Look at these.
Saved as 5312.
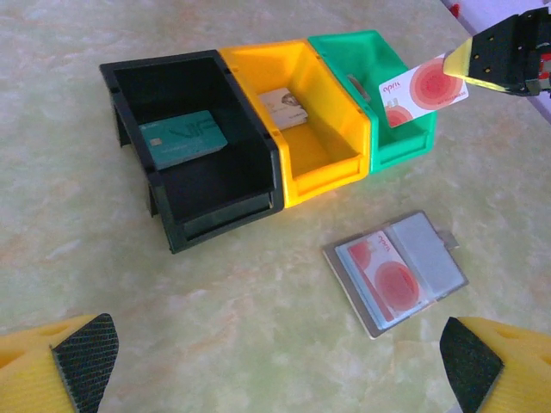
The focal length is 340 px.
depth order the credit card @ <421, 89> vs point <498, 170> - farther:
Point <498, 170>
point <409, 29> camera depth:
65.7 centimetres
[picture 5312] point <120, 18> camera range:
45.6 centimetres
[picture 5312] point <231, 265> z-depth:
33.5 centimetres
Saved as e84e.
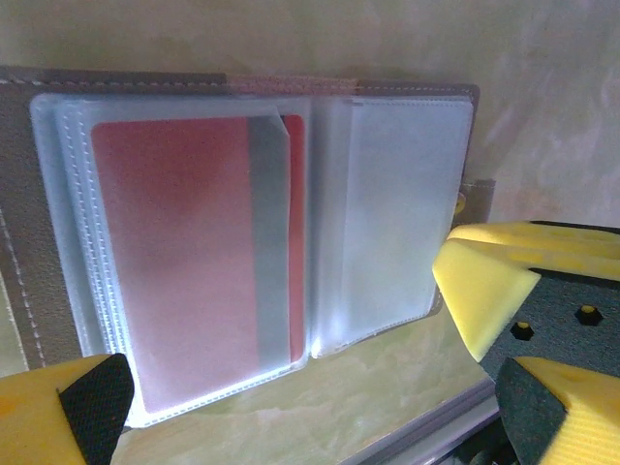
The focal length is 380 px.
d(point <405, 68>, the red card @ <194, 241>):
9.5 centimetres
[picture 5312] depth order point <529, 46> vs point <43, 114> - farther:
Point <43, 114>
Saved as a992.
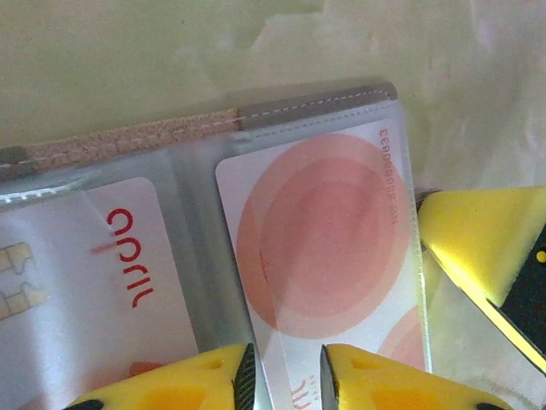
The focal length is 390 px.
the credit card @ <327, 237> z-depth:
10.2 centimetres
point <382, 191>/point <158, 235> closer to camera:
Point <158, 235>
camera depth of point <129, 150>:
8.3 centimetres
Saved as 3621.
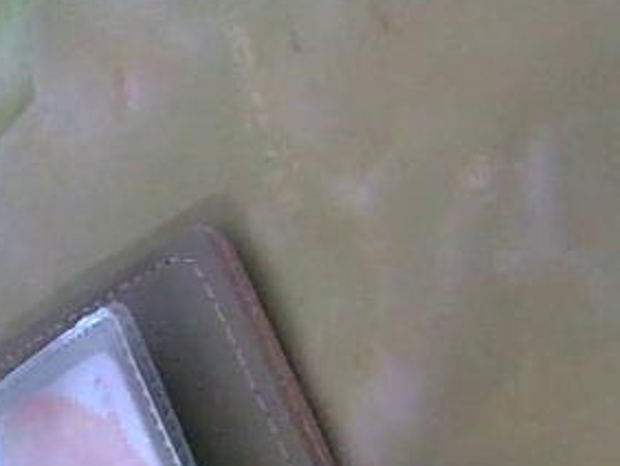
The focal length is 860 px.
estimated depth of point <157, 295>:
11.2 centimetres
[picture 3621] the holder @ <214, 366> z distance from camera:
10.7 centimetres
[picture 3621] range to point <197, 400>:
11.0 centimetres
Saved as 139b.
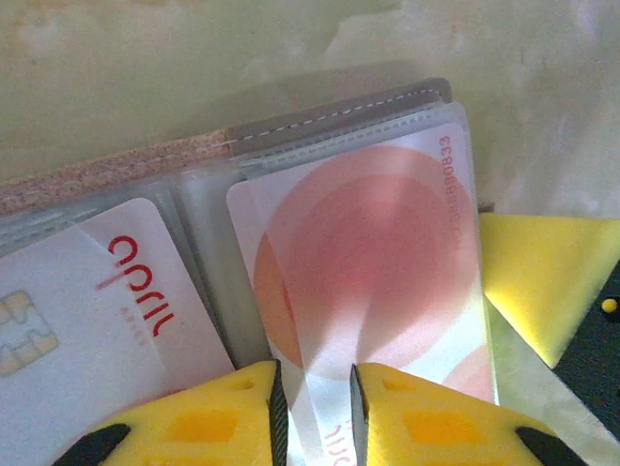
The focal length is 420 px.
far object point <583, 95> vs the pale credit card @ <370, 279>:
Point <583, 95>
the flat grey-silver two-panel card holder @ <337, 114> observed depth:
9.9 centimetres
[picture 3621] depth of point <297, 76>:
9.5 centimetres
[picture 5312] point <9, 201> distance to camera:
30.6 centimetres
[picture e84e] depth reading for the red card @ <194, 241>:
10.4 centimetres
